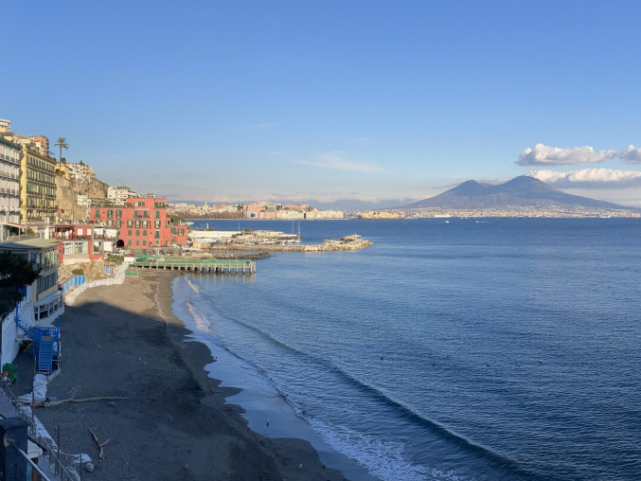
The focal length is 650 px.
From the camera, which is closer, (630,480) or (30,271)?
(630,480)

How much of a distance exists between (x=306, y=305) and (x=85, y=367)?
108 ft

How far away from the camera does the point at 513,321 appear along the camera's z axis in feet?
171

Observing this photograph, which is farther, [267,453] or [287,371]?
[287,371]

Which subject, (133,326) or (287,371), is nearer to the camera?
(287,371)

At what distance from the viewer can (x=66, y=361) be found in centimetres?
3295

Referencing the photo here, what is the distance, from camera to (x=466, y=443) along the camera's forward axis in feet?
81.6

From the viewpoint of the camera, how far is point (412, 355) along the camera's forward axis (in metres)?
40.8

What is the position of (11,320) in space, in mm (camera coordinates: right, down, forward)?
(-12942, 3406, 28399)

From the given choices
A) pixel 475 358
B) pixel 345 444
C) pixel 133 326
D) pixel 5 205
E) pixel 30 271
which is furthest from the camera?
pixel 5 205

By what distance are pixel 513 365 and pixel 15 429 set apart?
3324 centimetres

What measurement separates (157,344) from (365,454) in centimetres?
2109

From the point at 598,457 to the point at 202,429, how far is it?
1503 cm

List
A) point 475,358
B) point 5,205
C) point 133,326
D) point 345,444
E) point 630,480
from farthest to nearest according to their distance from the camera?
point 5,205 > point 133,326 > point 475,358 > point 345,444 > point 630,480

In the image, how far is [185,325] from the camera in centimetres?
5102

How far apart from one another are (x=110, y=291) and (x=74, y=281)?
230 inches

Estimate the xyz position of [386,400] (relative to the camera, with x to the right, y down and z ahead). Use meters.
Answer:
(3.24, 7.77, 31.23)

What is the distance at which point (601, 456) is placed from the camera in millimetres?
22955

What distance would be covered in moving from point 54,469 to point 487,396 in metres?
21.1

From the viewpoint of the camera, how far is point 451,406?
2980 centimetres

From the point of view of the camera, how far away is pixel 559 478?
21318 millimetres

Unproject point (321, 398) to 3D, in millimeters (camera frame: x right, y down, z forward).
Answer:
(72, 7775, 31851)

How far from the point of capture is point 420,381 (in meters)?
34.5
